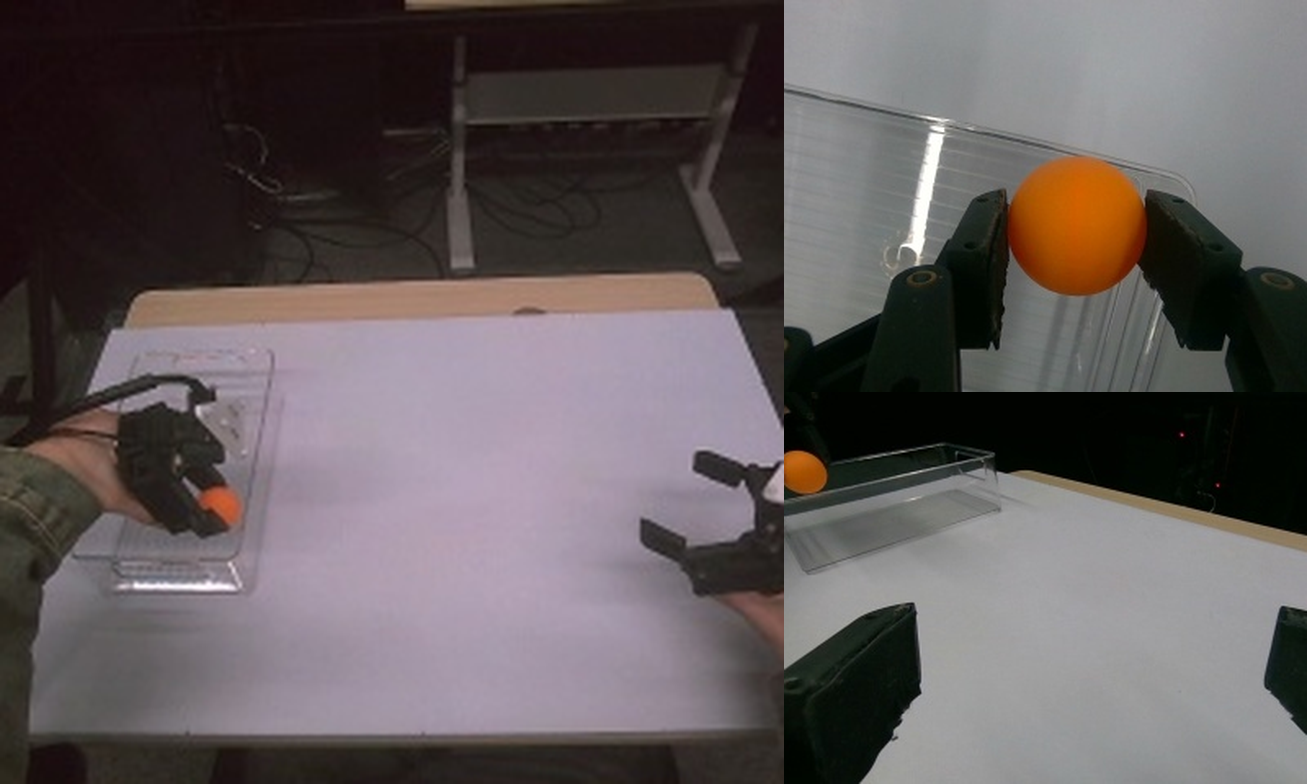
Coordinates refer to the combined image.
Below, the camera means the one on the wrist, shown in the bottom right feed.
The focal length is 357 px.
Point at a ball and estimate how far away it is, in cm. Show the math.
Location: (802, 471)
Edges: (802, 451), (802, 493)
Apparent size = 493 − 451 = 42 px
Physical size ≈ 4.1 cm
Depth = focal length × physical size ÷ apparent size = 357 × 4.1 ÷ 42 = 34.8 cm
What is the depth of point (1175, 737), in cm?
19.0
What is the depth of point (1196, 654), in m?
0.244
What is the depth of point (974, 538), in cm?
43.5
